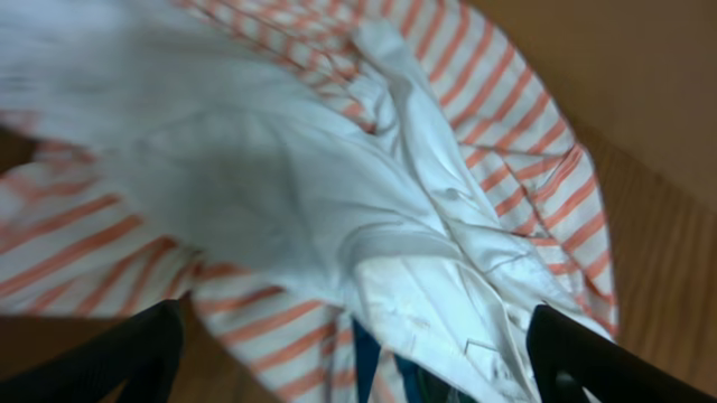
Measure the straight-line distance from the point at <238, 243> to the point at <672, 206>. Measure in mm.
The point at <672, 206> lies at a distance from the point at <238, 243> of about 349 millimeters.
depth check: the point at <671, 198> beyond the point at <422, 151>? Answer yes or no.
yes
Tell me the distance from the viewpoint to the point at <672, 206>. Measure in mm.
The point at <672, 206> lies at roughly 303 millimeters from the camera.
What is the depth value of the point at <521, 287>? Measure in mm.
In camera coordinates, the point at <521, 287> has a depth of 238 millimeters.
